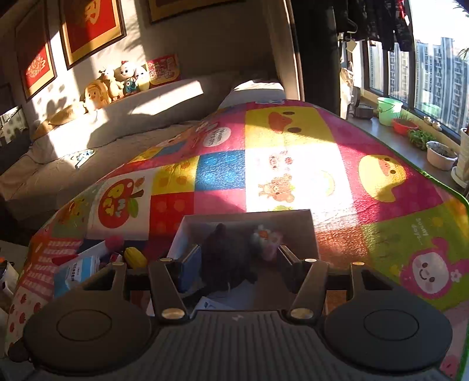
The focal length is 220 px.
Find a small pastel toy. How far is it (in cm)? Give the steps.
Position in the image: (267, 240)
Edges: (259, 254), (271, 230)
Size in pixels = √((271 - 259)² + (254 - 230)²) = 27 px
Physical size ≈ 3.9 cm
Distance = focal length × physical size / size in pixels = 220 × 3.9 / 27 = 31.8 cm
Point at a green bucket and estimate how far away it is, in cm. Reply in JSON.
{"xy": [390, 110], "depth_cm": 192.2}
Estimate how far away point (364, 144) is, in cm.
42.0
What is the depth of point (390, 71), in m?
2.19
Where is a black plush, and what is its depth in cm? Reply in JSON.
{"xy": [226, 261], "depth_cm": 25.7}
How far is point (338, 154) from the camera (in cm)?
40.7
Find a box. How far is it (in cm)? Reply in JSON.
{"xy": [310, 231], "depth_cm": 29.0}
